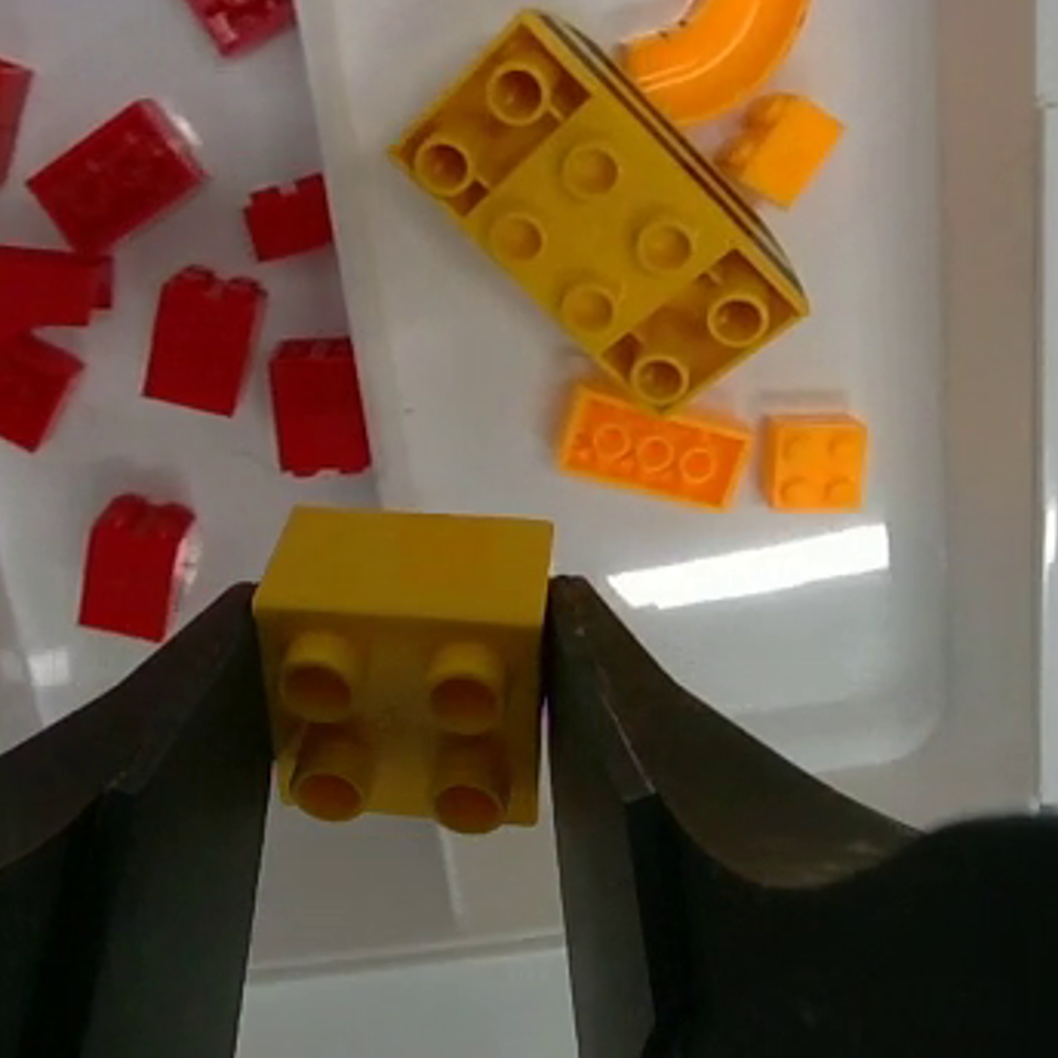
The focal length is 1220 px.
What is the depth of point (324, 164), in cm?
20.3
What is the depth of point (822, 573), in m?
0.234
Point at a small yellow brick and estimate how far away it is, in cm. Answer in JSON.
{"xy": [404, 656], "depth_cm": 13.1}
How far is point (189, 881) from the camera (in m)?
0.095
